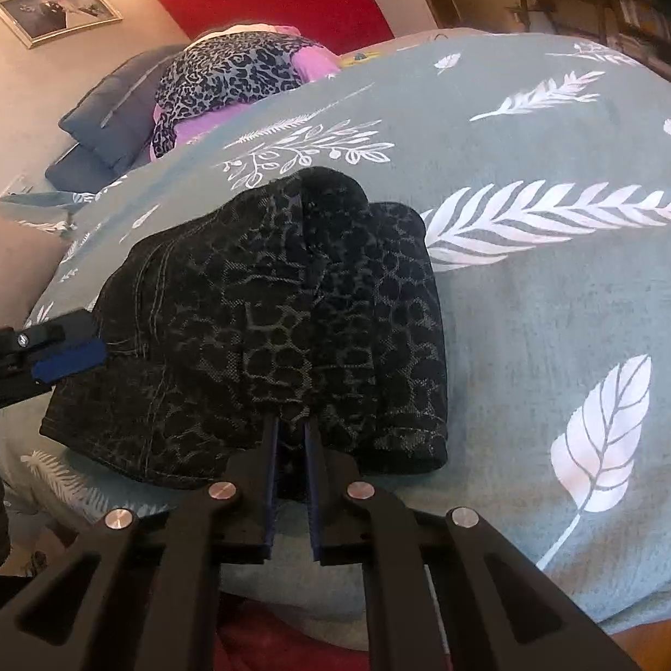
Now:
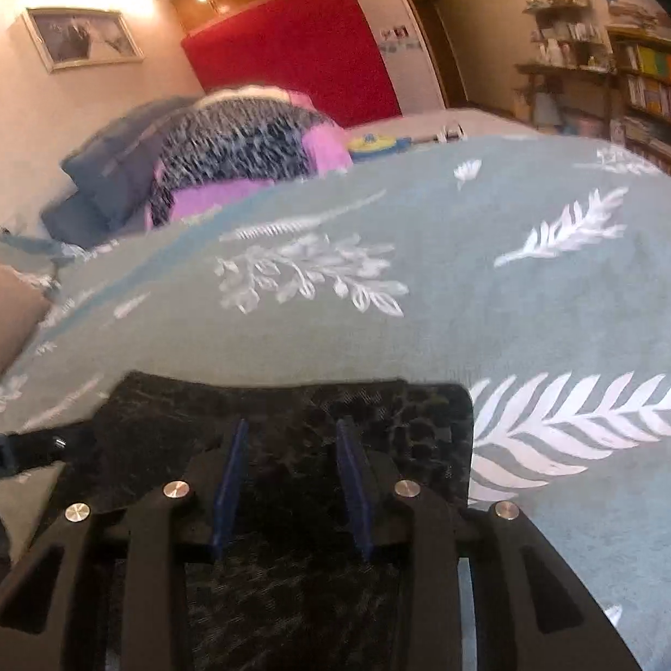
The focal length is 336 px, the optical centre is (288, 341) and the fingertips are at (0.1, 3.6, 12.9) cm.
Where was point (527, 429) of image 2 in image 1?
[509, 217]
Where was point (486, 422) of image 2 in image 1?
[470, 214]
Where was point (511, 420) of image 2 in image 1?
[493, 212]
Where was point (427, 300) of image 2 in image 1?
[411, 148]
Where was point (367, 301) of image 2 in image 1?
[358, 157]
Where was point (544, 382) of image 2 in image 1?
[520, 186]
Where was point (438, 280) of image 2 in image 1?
[421, 135]
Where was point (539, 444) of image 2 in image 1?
[521, 225]
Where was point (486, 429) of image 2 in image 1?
[470, 219]
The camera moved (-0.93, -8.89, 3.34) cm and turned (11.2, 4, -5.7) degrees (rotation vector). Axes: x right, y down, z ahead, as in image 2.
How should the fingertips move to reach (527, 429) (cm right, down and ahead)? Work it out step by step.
In image 1: (509, 217)
Lens distortion: too large to triangulate
Depth by eye ≈ 16.8 cm
Right of the camera ≈ 15.3 cm
Down from the camera ≈ 5.6 cm
From the fingertips = (right, down, depth) - fingertips = (15.3, 5.6, 16.8) - (0.1, 3.6, 12.9) = (15.2, 2.0, 3.9) cm
Between the fingers? no
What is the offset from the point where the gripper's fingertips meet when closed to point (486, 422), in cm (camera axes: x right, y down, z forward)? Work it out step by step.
In image 1: (470, 214)
Lens distortion: too large to triangulate
Depth by eye ≈ 18.7 cm
Right of the camera ≈ 13.0 cm
Down from the camera ≈ 5.3 cm
From the fingertips = (right, down, depth) - fingertips = (13.0, 5.3, 18.7) - (0.1, 3.6, 12.9) = (12.9, 1.7, 5.8) cm
Between the fingers? no
